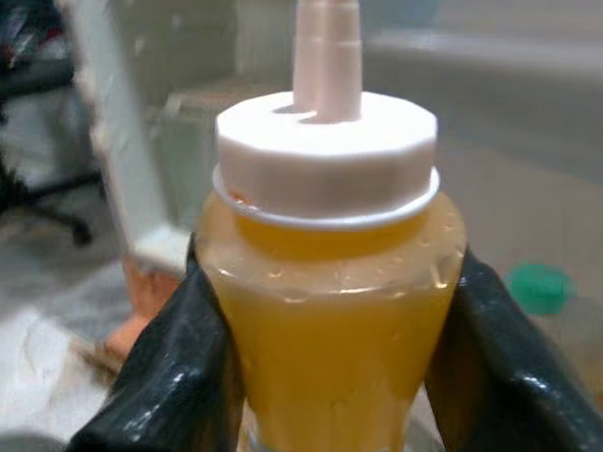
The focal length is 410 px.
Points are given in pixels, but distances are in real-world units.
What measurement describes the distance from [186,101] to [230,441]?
23.23 inches

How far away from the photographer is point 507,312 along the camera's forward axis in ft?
0.200

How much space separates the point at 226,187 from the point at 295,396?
0.119 feet

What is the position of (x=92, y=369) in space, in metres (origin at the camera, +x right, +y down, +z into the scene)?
(-0.395, 0.270, 0.768)

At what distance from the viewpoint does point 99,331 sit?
85.6cm

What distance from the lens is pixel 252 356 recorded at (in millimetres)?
66

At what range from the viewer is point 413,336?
0.064 metres

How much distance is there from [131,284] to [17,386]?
0.292 meters

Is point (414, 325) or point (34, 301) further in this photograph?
point (34, 301)

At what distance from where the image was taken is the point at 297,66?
6.1cm

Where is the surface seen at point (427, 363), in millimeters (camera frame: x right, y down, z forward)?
(22, 25, 73)

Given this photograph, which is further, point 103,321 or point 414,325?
point 103,321

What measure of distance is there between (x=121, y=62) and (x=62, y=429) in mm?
614

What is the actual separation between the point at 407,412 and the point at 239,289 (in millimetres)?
44

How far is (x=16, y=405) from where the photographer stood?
0.732m

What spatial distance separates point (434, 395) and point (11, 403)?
2.969ft

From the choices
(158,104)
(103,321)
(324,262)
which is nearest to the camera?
(324,262)

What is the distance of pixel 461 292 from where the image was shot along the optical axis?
0.215 ft

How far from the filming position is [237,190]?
0.202ft

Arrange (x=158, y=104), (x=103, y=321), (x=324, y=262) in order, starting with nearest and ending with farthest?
(x=324, y=262)
(x=158, y=104)
(x=103, y=321)

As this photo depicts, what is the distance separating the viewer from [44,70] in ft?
3.146

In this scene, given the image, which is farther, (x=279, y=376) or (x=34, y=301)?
(x=34, y=301)

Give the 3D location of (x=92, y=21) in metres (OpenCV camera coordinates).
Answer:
(-0.277, -0.270, 0.541)
